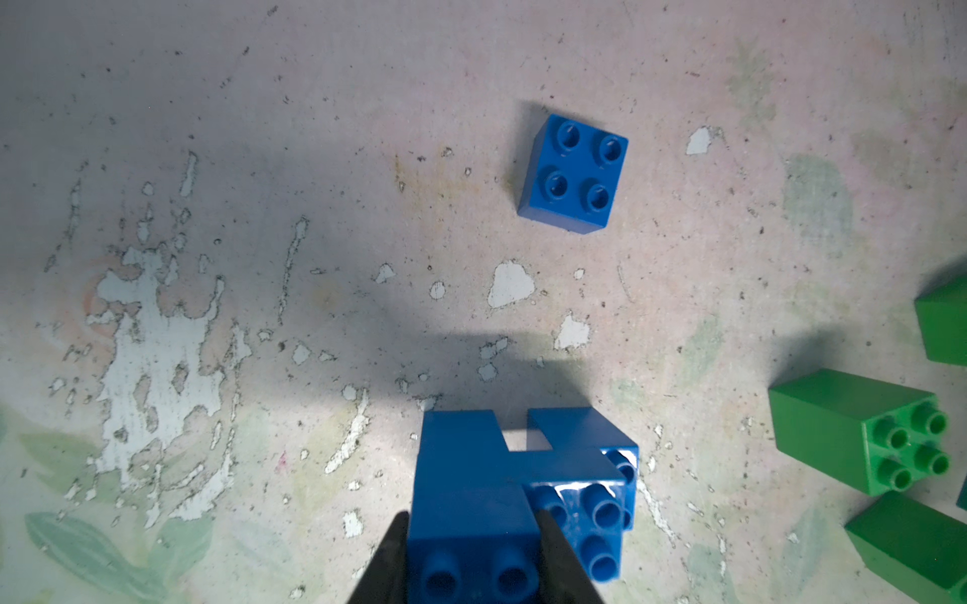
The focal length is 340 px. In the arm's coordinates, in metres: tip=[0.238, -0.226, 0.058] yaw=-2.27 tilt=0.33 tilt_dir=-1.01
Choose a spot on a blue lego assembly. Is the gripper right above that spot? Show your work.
Blue lego assembly: pixel (575, 164)
Going straight down, the gripper lands at: (473, 515)
Error right in the picture ~ 0.040 m
Error up in the picture ~ 0.097 m
Picture right, in the arm's axes = (cos(yaw), sin(yaw)) = (cos(-2.27), sin(-2.27)) = (-0.644, -0.765)
Picture up, in the arm's axes = (-sin(yaw), cos(yaw)) = (0.765, -0.644)
Move = error right * picture right + error up * picture up = 0.040 * (-0.644, -0.765) + 0.097 * (0.765, -0.644) = (0.048, -0.093) m
Target = tip + move = (0.238, -0.226) + (0.048, -0.093) = (0.286, -0.319) m
Distance to move = sqrt(0.048**2 + (-0.093)**2) = 0.105 m
Lined up (within 0.02 m)? 0.105 >= 0.02, so no
